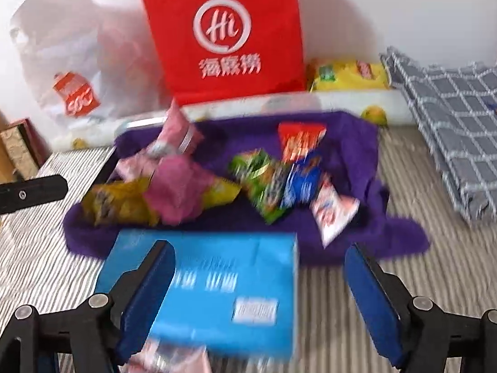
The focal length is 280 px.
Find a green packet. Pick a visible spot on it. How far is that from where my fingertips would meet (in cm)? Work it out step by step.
Where the fingertips would meet: pixel (262, 249), depth ≈ 12.9 cm
Green packet: pixel (262, 176), depth ≈ 27.5 cm
Forward = object depth - fingertip depth = 27.5 - 12.9 = 14.6 cm
Right of the fingertips ≈ 0.1 cm
Down from the fingertips ≈ -3.2 cm
Straight-line distance = √(forward² + right² + down²) = √(14.6² + 0.1² + (-3.2)²) = 14.9 cm
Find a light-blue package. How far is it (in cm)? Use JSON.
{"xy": [229, 301], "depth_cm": 16.2}
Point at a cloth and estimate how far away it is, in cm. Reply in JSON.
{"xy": [348, 147], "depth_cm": 31.8}
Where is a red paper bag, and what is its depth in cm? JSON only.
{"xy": [222, 10], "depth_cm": 34.2}
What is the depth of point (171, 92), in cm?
44.4
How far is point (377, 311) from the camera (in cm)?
7.6
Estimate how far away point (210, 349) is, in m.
0.15
